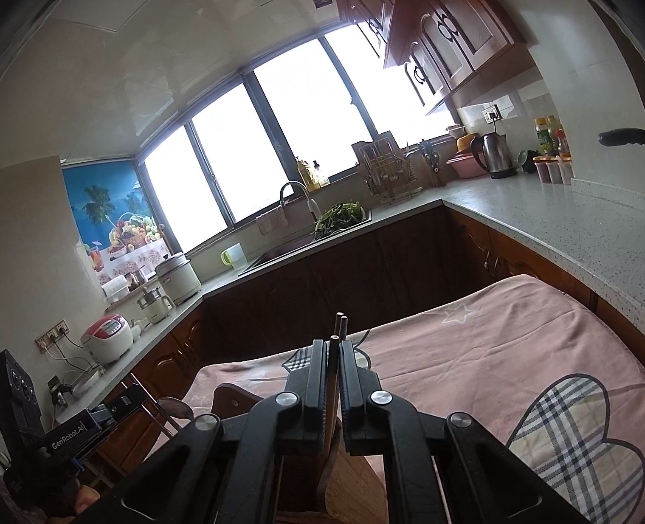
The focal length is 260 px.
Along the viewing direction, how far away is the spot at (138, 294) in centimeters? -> 154 cm
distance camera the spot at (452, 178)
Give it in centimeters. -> 142 cm
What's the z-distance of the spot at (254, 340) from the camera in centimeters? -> 150 cm
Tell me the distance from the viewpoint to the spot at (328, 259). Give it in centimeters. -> 127 cm
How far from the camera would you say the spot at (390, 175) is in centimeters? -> 144 cm
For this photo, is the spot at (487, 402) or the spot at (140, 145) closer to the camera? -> the spot at (487, 402)
